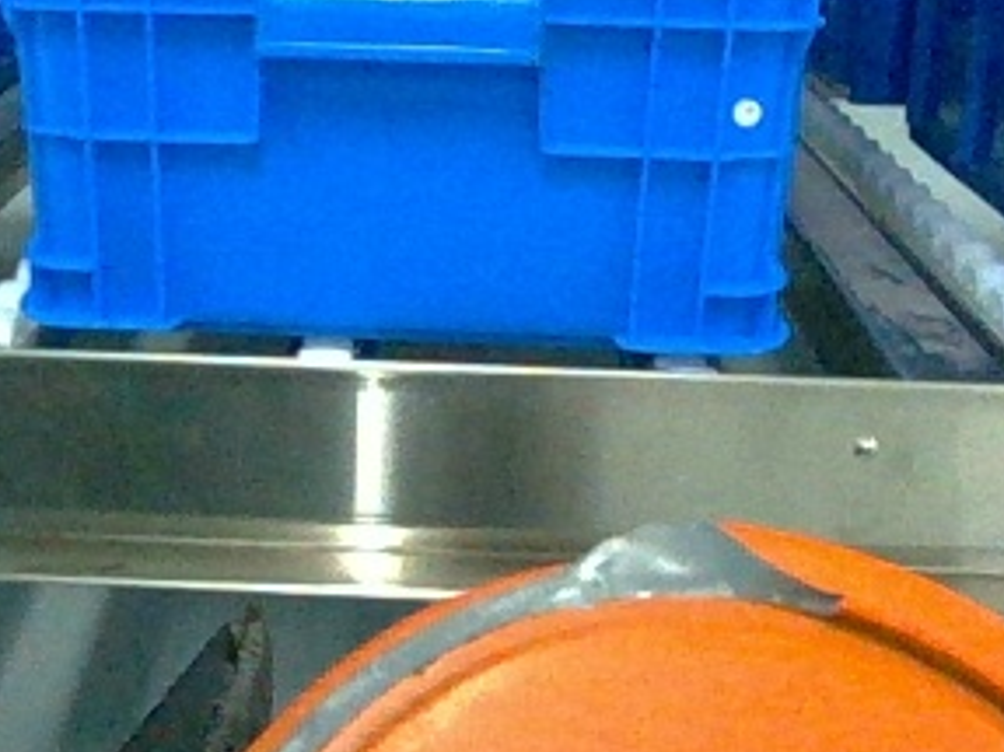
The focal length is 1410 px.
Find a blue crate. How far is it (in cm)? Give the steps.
Location: (344, 96)
Edge pixels: (26, 82), (795, 115)
Size in the image = √((795 - 26)² + (115 - 82)²) = 770 px
Physical size ≈ 29.5 cm
Distance = focal length × physical size / size in the image = 1410 × 29.5 / 770 = 54.0 cm
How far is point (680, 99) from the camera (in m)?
0.527
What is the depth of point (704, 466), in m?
0.526
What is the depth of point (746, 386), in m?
0.512
